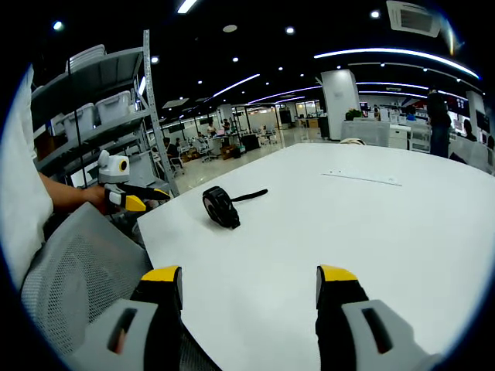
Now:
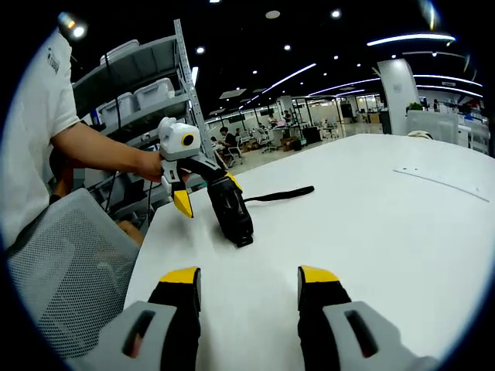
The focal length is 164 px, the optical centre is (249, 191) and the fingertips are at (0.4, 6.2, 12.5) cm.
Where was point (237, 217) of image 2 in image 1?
[229, 213]
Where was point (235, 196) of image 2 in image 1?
[227, 198]
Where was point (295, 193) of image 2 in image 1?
[256, 195]
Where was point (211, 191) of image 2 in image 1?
[209, 196]
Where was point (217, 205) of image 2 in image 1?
[217, 206]
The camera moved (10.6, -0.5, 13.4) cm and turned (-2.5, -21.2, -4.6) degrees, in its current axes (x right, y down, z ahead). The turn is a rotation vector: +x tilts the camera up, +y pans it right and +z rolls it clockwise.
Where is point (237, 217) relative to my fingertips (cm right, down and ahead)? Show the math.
Match in image 1: (229, 213)
Lens distortion: small
With the camera's turn undone = (229, 213) rotated by (2.5, 21.2, 4.6) degrees = (289, 207)
Parallax in x = 289 - 237 = 52 px
Pixels from centre = 289 - 249 = 40 px
Depth = (focal length · move right - pixels from centre · move ahead) / parallax = (164 · 10.6 - 40 · 13.4) / 52 = (1738.4 - 536) / 52 = 1202.4 / 52 = 23.1 cm
Right of the camera = (x - centre x) · depth / focal length = (237 - 249) · 23.1 / 164 = -1.7 cm
Down from the camera = (y - centre y) · depth / focal length = (217 - 191) · 23.1 / 164 = 3.7 cm
Offset = (right, down, depth) - fingertips = (-1.7, 3.7, 23.1) - (0.4, 6.2, 12.5) = (-2.1, -2.5, 10.6) cm
Between the fingers? no
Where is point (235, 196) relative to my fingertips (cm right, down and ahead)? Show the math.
Match in image 1: (227, 198)
Lens distortion: small
With the camera's turn undone = (227, 198) rotated by (2.5, 21.2, 4.6) degrees = (288, 192)
Parallax in x = 288 - 235 = 53 px
Pixels from centre = 288 - 249 = 39 px
Depth = (focal length · move right - pixels from centre · move ahead) / parallax = (164 · 10.6 - 39 · 13.4) / 53 = (1738.4 - 522.6) / 53 = 1215.8 / 53 = 22.9 cm
Right of the camera = (x - centre x) · depth / focal length = (235 - 249) · 22.9 / 164 = -2.0 cm
Down from the camera = (y - centre y) · depth / focal length = (196 - 191) · 22.9 / 164 = 0.7 cm
Offset = (right, down, depth) - fingertips = (-2.0, 0.7, 22.9) - (0.4, 6.2, 12.5) = (-2.4, -5.5, 10.4) cm
Between the fingers? no
